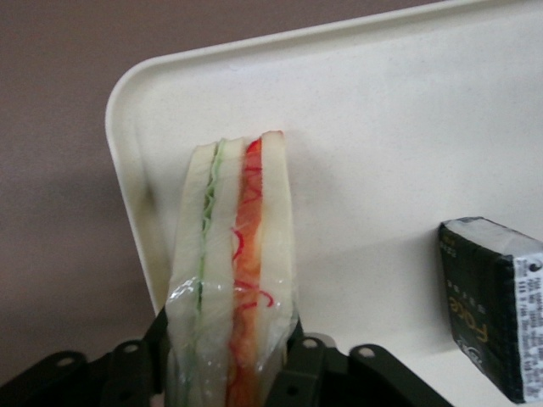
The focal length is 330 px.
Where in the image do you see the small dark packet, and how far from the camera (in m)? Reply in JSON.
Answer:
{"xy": [494, 306], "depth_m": 0.143}

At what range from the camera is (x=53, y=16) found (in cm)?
17.0

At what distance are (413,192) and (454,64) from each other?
6.9 cm

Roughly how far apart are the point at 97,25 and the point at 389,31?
5.93 inches

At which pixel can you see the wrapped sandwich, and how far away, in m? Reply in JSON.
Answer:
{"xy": [231, 281], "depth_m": 0.120}

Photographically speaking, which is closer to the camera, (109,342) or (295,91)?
(295,91)

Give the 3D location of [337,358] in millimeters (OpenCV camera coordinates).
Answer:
(22, 53, 115)

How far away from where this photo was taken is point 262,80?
0.172m

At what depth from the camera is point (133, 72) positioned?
0.166 meters

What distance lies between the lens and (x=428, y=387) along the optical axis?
0.302 ft

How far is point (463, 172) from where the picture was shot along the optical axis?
179 millimetres

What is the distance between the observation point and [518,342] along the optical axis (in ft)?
0.461

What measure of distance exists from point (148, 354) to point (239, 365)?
0.031 metres

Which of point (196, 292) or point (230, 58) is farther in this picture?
point (230, 58)

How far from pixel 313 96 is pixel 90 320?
18.9 centimetres

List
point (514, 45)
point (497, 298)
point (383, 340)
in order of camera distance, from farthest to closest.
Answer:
point (383, 340) > point (514, 45) > point (497, 298)

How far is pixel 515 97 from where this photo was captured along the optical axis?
0.171 meters

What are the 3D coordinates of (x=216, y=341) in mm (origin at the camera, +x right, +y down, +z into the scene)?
(-19, 45, 111)

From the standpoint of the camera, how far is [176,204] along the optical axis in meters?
0.186
